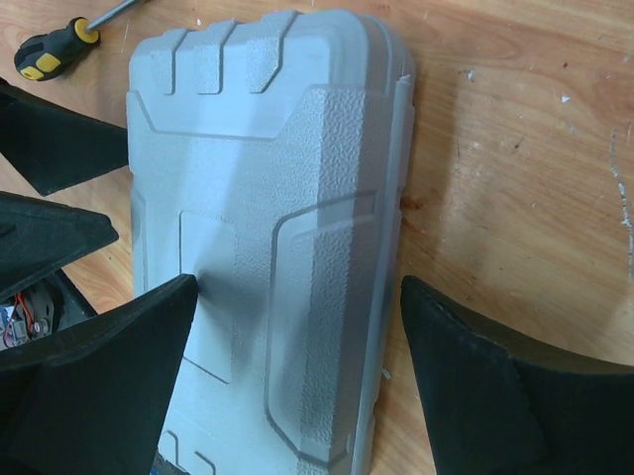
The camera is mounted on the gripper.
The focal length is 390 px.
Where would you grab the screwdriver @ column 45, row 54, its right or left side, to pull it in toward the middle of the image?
Right

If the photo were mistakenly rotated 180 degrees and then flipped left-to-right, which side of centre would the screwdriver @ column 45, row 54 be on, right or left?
Left

